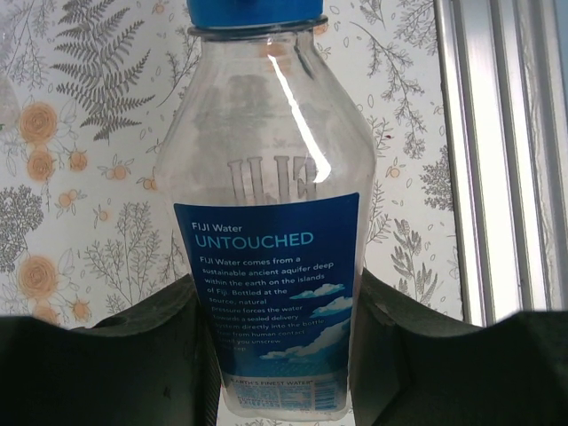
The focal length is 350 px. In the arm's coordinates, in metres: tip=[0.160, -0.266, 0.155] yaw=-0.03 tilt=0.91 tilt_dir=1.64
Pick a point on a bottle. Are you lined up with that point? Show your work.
Bottle: pixel (267, 223)
Spot straight below the gripper: (283, 257)
Error right in the image ≈ 0.008 m, after correcting for the viewing angle (in raw pixels, the point is left of the landing spot)
Error up in the image ≈ 0.014 m
Image right, in the arm's axes = (cos(yaw), sin(yaw)) = (cos(-0.03), sin(-0.03)) = (1.000, -0.030)
Image up, in the arm's axes = (-sin(yaw), cos(yaw)) = (0.030, 1.000)
Move = error right × image right + error up × image up = 0.008 × (1.000, -0.030) + 0.014 × (0.030, 1.000) = (0.008, 0.014) m
Target = tip + move = (0.160, -0.266) + (0.008, 0.014) = (0.168, -0.252) m
Distance to move = √(0.008² + 0.014²) = 0.016 m
Lined up (within 0.02 m)? 0.016 < 0.02, so yes
